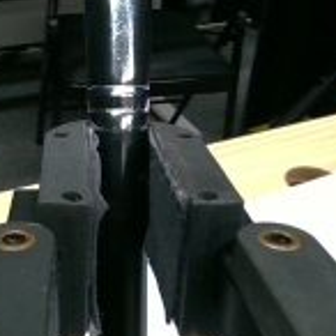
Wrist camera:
Query: how far is it the surface at (288,93) to the surface at (212,318)
Roughly is fine.
Result: Approximately 1408 mm.
Query: how far is it the surface at (56,3) to the surface at (242,148)
Roughly is fine.
Result: Approximately 717 mm.
Query: how far is it the black handle at (120,235) to the surface at (74,259)
Roughly is fine.
Result: Approximately 24 mm.
Query: how far is it the surface at (268,155) to the surface at (251,15)
Roughly is fine.
Result: Approximately 846 mm.
Query: In this picture, how far from the camera is the surface at (268,155)? Roughly is fine.
Result: Looks like 479 mm.
